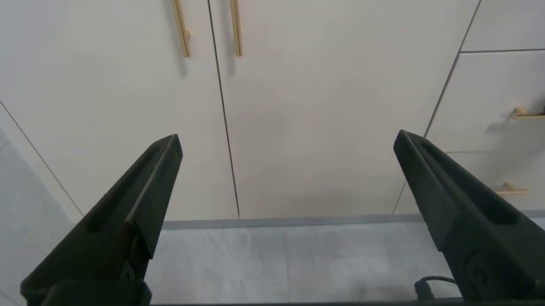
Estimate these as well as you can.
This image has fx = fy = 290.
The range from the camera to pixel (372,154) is 602 millimeters.
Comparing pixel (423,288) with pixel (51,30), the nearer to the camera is pixel (51,30).
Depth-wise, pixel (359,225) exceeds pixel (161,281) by 127 millimeters.
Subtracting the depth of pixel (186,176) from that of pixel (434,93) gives -96 millimeters.
